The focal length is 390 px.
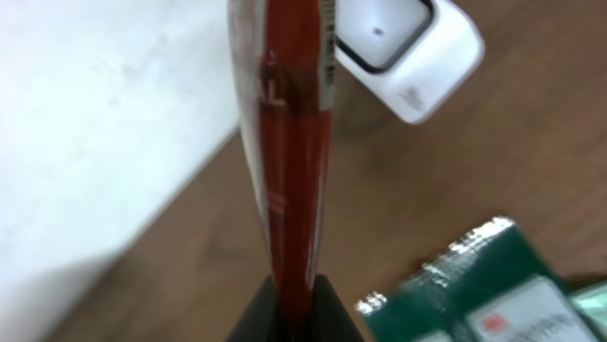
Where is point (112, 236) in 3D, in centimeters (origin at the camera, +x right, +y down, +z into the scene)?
(-24.1, 8.2, 48.9)

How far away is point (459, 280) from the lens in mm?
304

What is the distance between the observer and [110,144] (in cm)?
38.1

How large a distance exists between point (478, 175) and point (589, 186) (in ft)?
0.239

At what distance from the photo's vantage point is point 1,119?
0.305 metres

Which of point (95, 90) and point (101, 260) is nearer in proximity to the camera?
point (95, 90)

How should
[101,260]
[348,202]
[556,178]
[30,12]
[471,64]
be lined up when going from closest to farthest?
[30,12], [556,178], [471,64], [348,202], [101,260]

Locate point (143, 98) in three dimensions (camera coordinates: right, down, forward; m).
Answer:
(-0.151, -0.068, 0.361)

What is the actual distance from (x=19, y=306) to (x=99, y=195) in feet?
0.697

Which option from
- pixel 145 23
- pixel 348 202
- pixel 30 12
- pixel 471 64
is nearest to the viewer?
pixel 30 12

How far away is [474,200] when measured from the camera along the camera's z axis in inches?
12.43

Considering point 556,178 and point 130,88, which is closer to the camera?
point 556,178

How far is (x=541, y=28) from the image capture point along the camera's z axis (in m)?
0.315

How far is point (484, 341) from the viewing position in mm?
281

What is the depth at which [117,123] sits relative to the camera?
1.204ft

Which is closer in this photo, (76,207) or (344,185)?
(344,185)

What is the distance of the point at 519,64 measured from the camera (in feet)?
1.044

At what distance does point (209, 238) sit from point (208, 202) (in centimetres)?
4.2

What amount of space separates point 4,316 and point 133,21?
432mm

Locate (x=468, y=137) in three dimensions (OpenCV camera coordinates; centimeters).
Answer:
(13.7, -2.8, 32.7)

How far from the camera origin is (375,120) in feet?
1.223

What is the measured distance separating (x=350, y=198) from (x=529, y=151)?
0.496ft

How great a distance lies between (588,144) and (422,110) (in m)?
0.120
